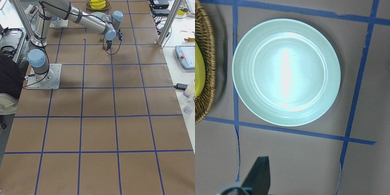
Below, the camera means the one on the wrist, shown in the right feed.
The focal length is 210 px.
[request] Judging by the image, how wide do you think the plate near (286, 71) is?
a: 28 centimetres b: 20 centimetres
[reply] b
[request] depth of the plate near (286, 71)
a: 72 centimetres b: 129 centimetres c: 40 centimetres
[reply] c
